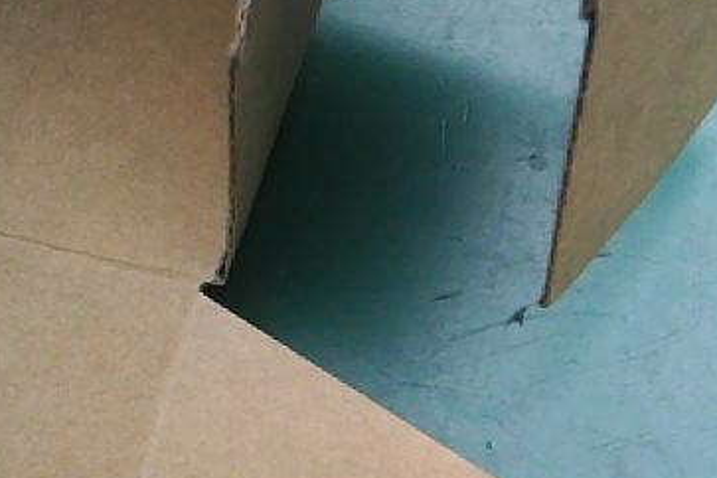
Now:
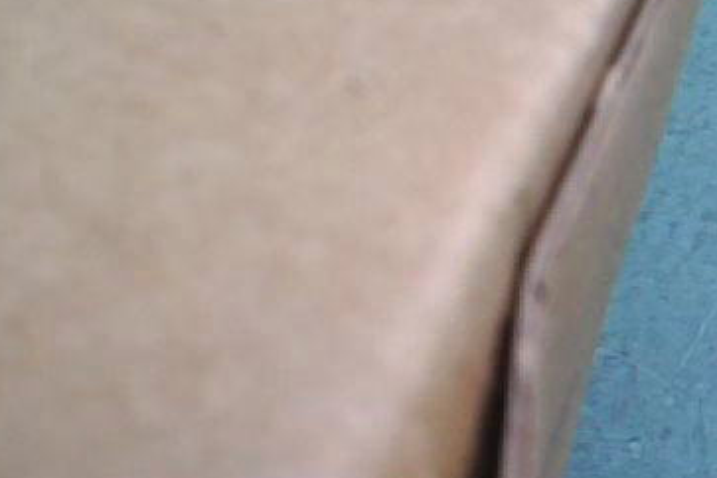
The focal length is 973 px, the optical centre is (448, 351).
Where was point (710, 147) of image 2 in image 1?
out of view
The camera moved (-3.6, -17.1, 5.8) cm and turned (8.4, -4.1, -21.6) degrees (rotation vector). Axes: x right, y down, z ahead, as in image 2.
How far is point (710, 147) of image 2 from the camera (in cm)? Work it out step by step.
In image 1: out of view, so can't triangulate
Depth: about 29.0 cm
